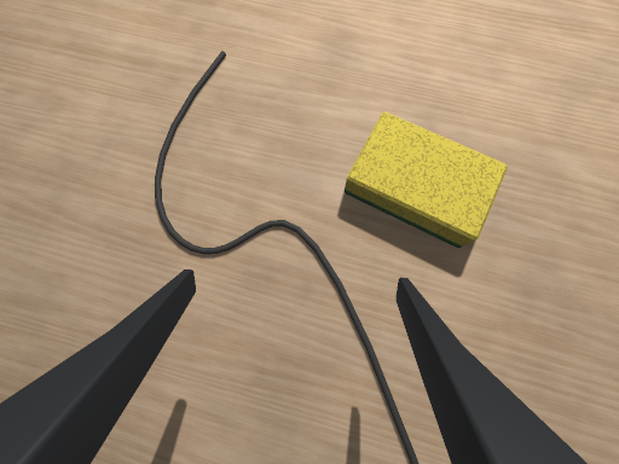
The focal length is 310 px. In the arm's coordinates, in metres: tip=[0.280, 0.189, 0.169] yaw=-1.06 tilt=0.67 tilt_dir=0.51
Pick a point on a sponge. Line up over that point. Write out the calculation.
Sponge: pixel (426, 180)
Where the gripper would land, going straight down: (301, 294)
Error right in the image ≈ 0.082 m
Error up in the image ≈ 0.078 m
Image right, in the arm's axes = (cos(yaw), sin(yaw)) = (cos(-1.06), sin(-1.06)) = (0.489, -0.872)
Image up, in the arm's axes = (-sin(yaw), cos(yaw)) = (0.872, 0.489)
Move = error right · image right + error up · image up = 0.082 · (0.489, -0.872) + 0.078 · (0.872, 0.489) = (0.108, -0.033) m
Target = tip + move = (0.280, 0.189) + (0.108, -0.033) = (0.388, 0.156) m
Distance to move = √(0.108² + (-0.033)²) = 0.113 m
Lined up before moving (within 0.02 m)? 0.113 ≥ 0.02, so no
